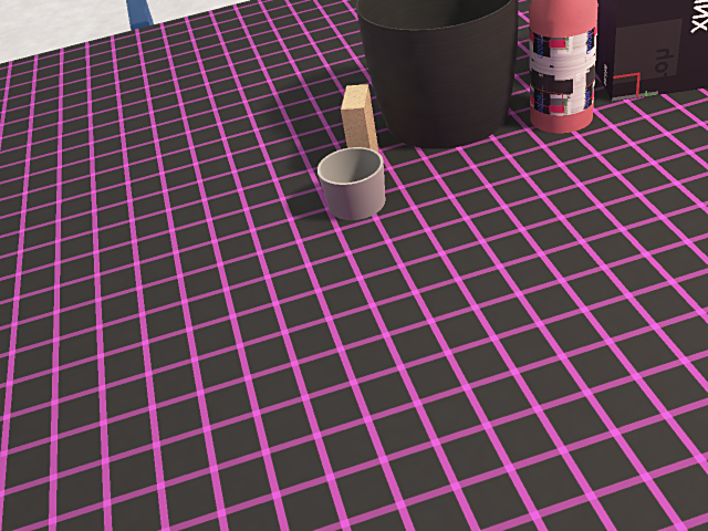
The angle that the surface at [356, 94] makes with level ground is 0 degrees.
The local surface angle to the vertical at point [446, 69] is 3 degrees.
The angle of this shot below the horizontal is 39 degrees.
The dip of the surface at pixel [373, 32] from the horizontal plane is 89 degrees.
